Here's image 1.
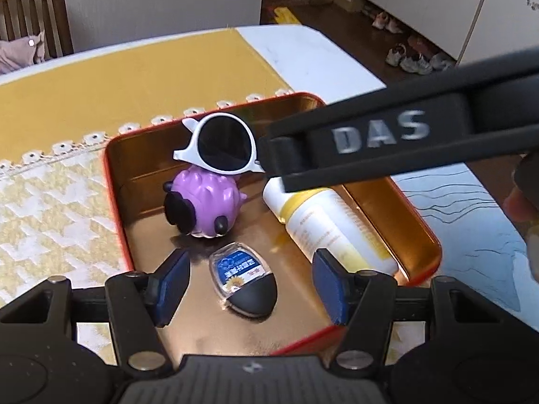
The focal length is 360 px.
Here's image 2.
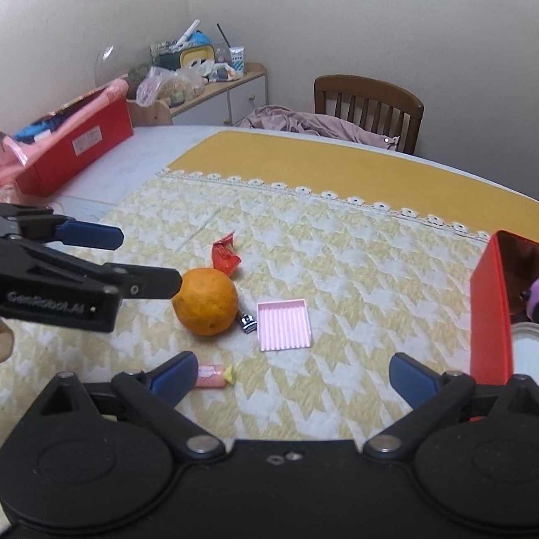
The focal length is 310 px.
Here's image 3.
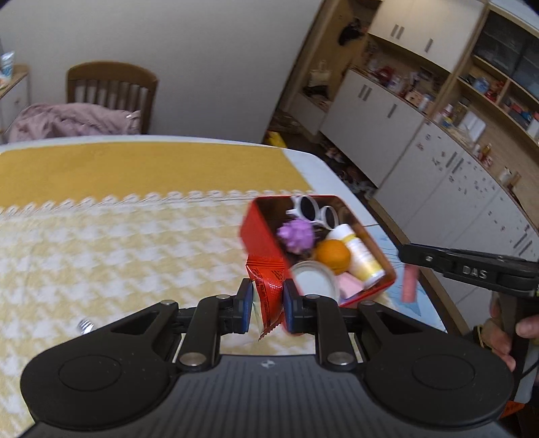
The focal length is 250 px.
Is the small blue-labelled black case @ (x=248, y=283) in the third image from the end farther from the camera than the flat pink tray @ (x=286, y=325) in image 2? no
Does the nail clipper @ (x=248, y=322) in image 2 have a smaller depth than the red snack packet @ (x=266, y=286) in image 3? no
